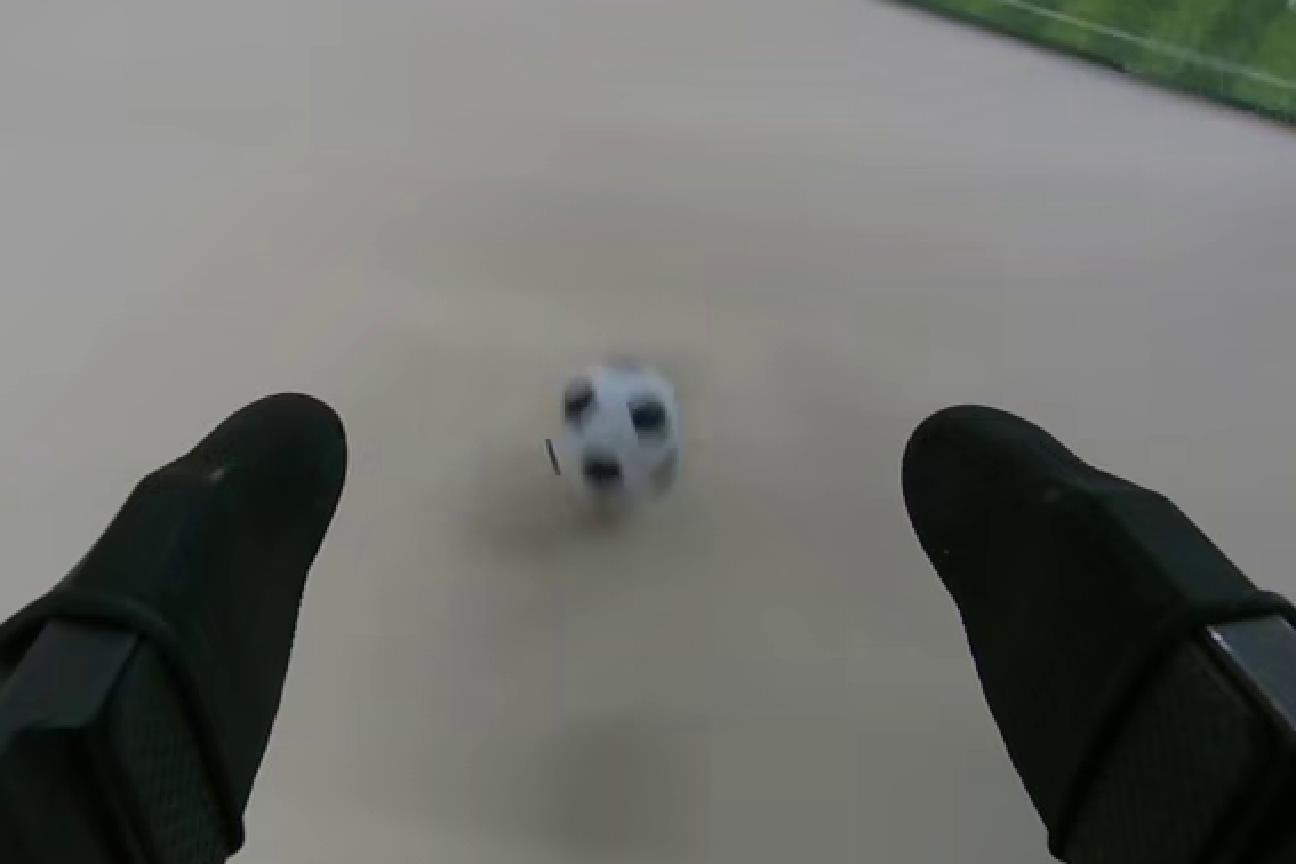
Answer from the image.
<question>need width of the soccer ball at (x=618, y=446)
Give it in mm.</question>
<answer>Maybe 19 mm.</answer>
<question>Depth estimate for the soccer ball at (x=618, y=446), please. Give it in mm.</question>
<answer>147 mm, roughly.</answer>
